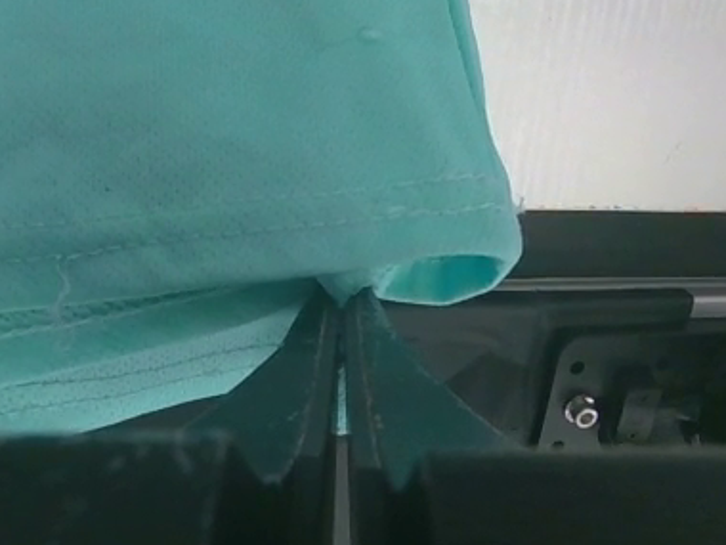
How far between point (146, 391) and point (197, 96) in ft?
0.202

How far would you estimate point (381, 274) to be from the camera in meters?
0.130

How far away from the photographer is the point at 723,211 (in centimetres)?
30.0

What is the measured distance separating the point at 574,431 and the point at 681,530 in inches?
12.32

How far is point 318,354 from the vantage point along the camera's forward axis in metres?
0.106

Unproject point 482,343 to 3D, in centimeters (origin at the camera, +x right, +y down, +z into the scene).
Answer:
(4.7, 2.7, 29.9)

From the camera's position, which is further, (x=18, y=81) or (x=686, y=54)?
(x=686, y=54)

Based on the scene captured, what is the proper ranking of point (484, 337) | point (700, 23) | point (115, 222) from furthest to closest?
point (484, 337) > point (700, 23) > point (115, 222)

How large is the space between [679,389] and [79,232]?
28.6 cm

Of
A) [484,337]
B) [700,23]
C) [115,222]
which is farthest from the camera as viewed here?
[484,337]

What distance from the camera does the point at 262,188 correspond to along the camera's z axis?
4.99 inches

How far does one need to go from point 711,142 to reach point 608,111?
0.156ft

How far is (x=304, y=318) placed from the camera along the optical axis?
0.125 metres

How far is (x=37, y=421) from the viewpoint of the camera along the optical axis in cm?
15.3

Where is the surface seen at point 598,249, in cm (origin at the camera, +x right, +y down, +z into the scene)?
(9.3, -0.9, 29.6)

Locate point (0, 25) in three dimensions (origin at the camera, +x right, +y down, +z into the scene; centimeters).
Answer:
(-6.6, -4.5, 13.1)

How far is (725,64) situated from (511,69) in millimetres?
84

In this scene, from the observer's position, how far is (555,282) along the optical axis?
0.300 meters

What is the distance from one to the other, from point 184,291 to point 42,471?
3.90 inches

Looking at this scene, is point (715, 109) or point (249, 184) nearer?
point (249, 184)

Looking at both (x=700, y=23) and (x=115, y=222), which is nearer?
(x=115, y=222)

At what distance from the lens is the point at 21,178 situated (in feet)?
0.409

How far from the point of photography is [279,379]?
97mm
